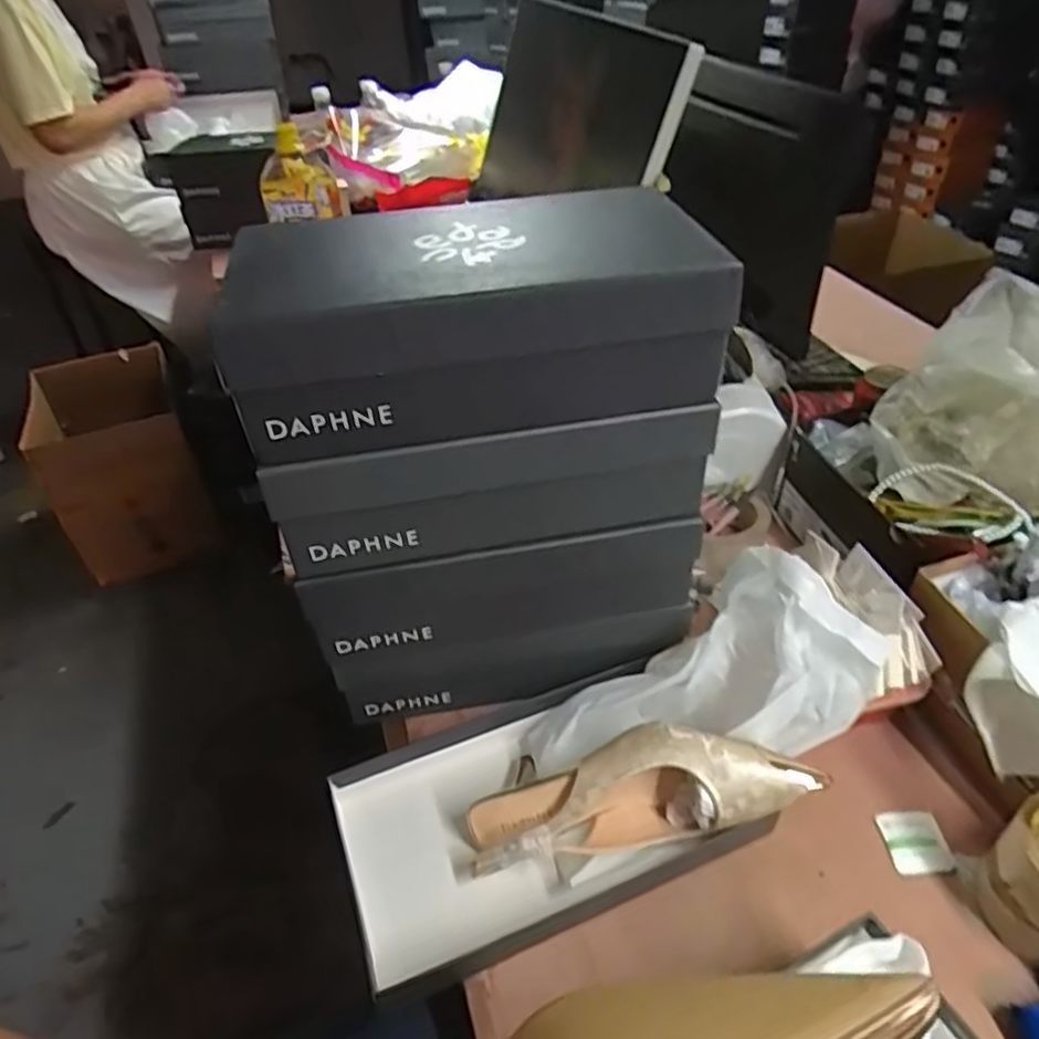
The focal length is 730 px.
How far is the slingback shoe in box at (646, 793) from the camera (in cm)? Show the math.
Edges: (475, 875), (804, 765)
True size ≈ 25.6 cm
Apparent size = √((804 − 475)² + (875 − 765)²) = 347 px
Depth = focal length × true size ÷ apparent size = 730 × 25.6 ÷ 347 = 53.9 cm
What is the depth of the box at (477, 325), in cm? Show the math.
Edges: (212, 351), (742, 295)
True size ≈ 35.2 cm
Apparent size = √((742 − 212)² + (351 − 295)²) = 533 px
Depth = focal length × true size ÷ apparent size = 730 × 35.2 ÷ 533 = 48.2 cm
